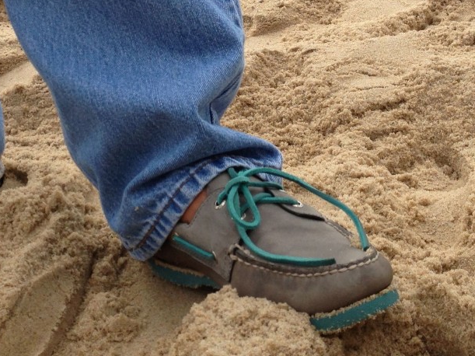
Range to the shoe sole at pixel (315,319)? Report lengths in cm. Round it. 101 cm
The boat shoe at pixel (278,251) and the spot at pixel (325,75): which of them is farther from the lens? the spot at pixel (325,75)
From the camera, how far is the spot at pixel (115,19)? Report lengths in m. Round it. 1.07 m
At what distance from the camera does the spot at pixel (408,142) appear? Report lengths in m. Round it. 1.31 m
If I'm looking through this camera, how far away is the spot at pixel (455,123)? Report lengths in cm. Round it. 132 cm
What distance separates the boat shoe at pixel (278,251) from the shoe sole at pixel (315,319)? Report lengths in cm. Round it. 7 cm
